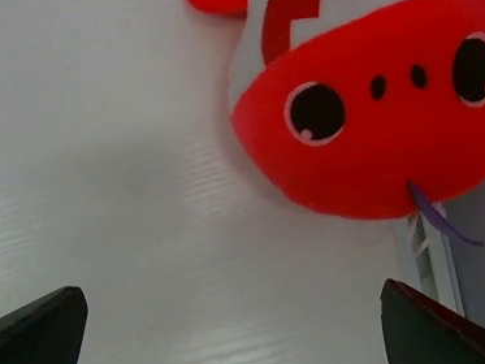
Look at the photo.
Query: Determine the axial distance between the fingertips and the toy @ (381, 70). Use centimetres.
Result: 7.3 cm
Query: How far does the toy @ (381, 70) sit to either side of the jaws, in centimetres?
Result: 5.1 cm right
